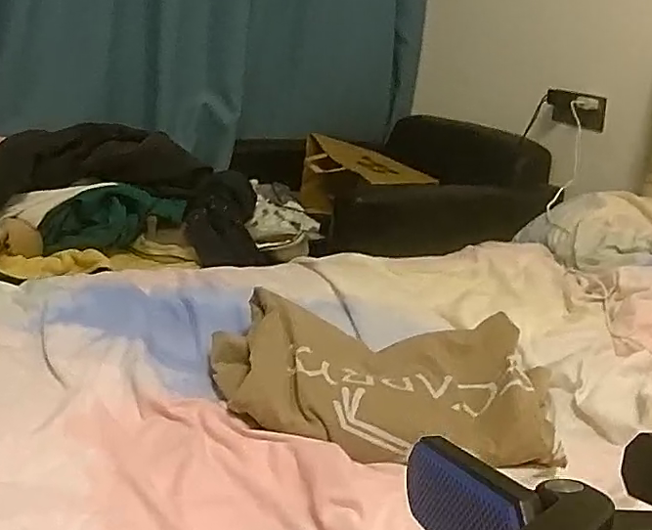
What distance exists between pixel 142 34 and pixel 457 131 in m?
0.960

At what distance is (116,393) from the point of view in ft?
2.297

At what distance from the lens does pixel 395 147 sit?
7.593 feet

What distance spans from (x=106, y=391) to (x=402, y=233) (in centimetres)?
105.9

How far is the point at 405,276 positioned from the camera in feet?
3.789

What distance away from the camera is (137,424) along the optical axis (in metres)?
0.658

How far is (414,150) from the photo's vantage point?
88.95 inches

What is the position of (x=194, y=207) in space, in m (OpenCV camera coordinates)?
(-0.311, -0.136, 1.710)

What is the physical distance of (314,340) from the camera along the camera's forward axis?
2.549 ft

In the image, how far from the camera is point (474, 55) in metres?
2.160

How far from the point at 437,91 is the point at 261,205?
73.5 centimetres

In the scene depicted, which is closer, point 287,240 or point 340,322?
point 340,322

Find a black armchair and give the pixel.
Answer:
[442, 184]

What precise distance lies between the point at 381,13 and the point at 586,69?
2.470 ft

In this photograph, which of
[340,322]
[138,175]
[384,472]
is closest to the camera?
[384,472]

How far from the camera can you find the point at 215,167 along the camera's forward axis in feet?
6.952

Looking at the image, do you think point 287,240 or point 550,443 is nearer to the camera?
point 550,443

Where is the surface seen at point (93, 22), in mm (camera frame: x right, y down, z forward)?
(-619, -670, 1859)
